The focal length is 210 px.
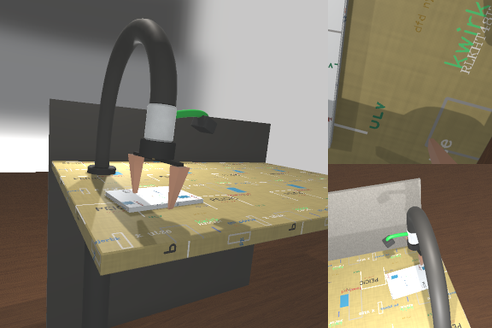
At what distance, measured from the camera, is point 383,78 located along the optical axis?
0.170m

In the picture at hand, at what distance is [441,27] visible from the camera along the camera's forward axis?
159 mm

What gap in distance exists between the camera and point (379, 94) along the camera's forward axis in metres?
0.175

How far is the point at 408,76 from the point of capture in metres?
0.171

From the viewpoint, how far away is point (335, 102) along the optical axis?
16.7cm

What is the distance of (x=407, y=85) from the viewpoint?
0.571ft

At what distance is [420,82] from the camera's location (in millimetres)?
174
